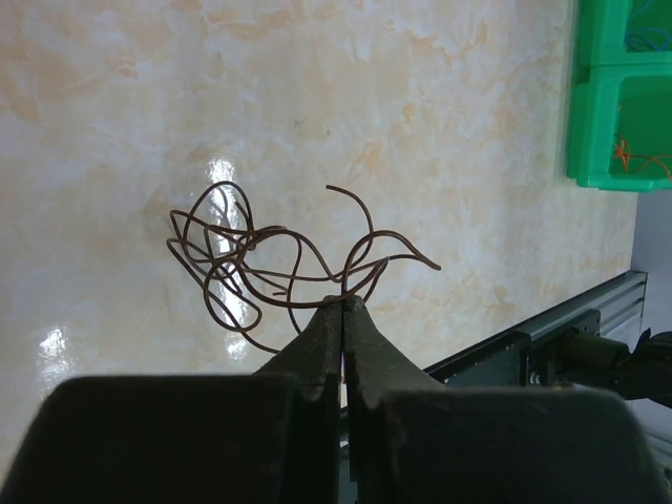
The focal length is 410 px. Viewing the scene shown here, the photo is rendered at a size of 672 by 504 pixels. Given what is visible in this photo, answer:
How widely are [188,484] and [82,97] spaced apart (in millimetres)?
195

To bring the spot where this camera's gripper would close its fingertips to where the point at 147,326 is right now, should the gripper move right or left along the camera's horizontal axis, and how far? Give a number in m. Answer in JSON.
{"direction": "left", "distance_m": 0.098}

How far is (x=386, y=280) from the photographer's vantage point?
30.6 cm

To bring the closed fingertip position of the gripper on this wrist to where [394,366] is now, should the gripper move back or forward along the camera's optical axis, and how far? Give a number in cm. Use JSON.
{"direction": "back", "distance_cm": 6.6}

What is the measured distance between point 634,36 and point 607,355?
40.0 cm

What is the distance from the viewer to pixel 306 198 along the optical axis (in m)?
0.25

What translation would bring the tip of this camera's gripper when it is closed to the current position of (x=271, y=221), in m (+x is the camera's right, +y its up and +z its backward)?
(-0.042, 0.038, -0.090)

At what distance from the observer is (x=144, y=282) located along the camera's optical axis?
0.657ft

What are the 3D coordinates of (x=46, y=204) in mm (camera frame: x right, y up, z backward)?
(-125, 21, -172)

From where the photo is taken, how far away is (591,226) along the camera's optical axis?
0.53 m

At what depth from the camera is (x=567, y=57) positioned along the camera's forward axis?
428mm

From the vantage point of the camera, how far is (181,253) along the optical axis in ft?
0.69

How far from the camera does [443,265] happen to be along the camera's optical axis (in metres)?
0.35

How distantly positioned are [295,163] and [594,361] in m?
0.42

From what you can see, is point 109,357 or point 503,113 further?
point 503,113

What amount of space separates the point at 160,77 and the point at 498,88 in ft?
0.94

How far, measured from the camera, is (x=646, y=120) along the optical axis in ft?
1.69

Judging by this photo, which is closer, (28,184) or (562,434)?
(562,434)

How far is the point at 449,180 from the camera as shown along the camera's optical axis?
0.34 meters

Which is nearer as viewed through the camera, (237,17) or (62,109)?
(62,109)

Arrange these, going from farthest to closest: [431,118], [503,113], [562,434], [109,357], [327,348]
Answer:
[503,113] → [431,118] → [109,357] → [327,348] → [562,434]

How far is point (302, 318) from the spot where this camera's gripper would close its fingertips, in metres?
0.12

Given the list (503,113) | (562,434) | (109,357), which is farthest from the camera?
(503,113)

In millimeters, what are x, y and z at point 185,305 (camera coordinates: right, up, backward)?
(-82, -27, -214)

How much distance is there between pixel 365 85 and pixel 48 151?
0.599ft

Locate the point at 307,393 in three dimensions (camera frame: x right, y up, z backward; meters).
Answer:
(-0.003, -0.014, -0.041)

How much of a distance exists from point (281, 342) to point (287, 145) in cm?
12.0
